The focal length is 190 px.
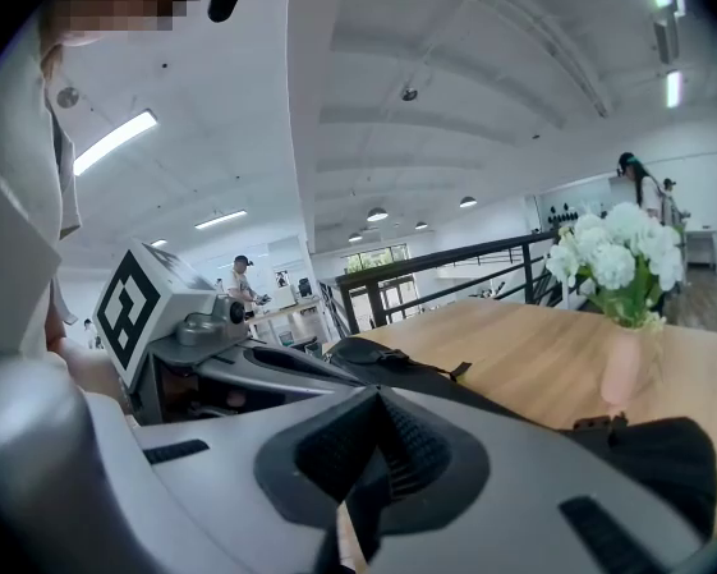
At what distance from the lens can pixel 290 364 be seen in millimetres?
148

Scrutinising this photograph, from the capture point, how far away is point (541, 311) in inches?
19.35

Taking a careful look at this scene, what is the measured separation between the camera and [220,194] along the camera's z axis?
356.7 cm

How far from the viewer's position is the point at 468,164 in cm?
444.4

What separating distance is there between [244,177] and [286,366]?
4.591 metres

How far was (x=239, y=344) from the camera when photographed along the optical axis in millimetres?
134

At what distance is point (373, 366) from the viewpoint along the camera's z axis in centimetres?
26.4

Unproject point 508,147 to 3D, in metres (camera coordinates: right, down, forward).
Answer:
(3.741, -3.674, 3.507)

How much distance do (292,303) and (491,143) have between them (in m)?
5.561

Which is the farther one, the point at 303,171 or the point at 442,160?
the point at 442,160

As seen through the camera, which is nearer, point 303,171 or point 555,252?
point 555,252

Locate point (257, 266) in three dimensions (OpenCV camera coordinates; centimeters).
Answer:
(-256.7, -52.6, 467.3)

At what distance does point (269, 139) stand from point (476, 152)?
4.760 metres

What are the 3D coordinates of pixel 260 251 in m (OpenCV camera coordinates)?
(-2.554, -0.930, 4.759)

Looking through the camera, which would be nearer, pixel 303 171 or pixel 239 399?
pixel 239 399

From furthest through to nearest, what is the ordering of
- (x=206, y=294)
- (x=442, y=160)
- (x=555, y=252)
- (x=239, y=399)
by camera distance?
(x=442, y=160)
(x=555, y=252)
(x=206, y=294)
(x=239, y=399)

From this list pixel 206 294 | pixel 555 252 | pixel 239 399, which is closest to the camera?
pixel 239 399

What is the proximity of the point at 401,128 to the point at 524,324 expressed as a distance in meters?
4.105

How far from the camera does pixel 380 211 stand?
4.358 meters

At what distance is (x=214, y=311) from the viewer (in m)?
0.129

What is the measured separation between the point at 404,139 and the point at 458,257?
147.76 inches

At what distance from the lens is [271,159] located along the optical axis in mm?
3138

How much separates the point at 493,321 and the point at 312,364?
2.110 ft
